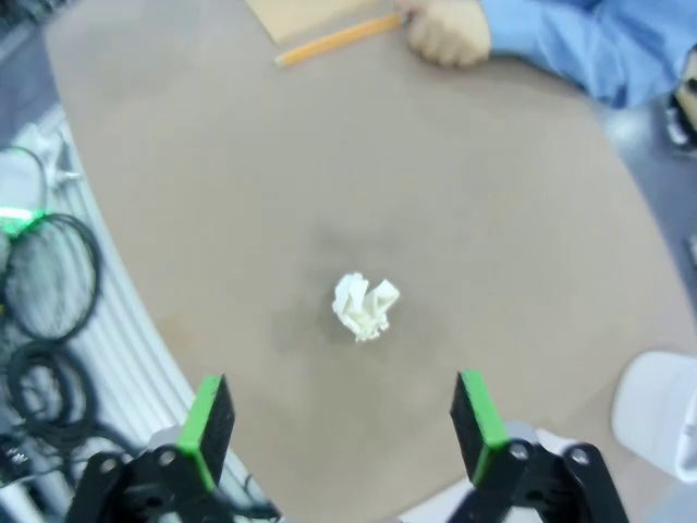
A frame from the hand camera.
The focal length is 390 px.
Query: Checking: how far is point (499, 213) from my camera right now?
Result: approx. 41.1 centimetres
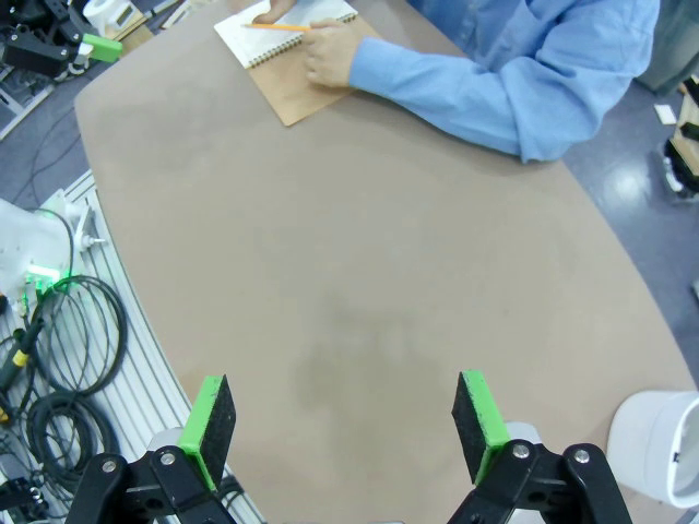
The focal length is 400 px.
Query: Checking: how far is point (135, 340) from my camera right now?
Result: approx. 62.2 centimetres
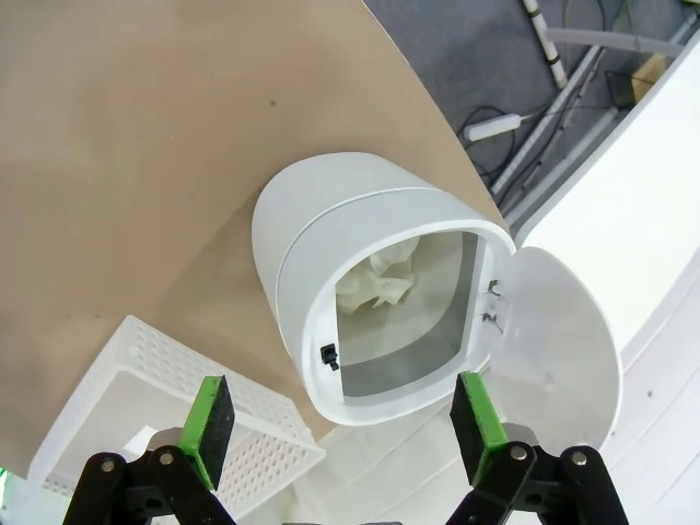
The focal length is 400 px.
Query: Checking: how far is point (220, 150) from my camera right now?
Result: approx. 24.9 centimetres
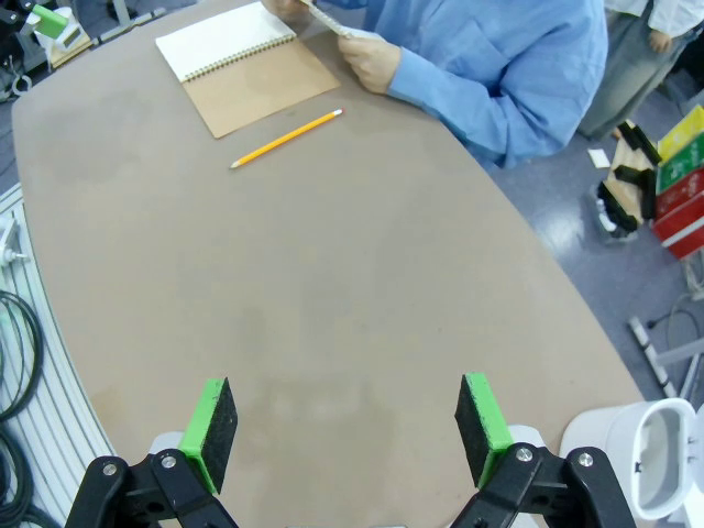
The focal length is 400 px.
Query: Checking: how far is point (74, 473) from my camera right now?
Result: approx. 44.8 centimetres
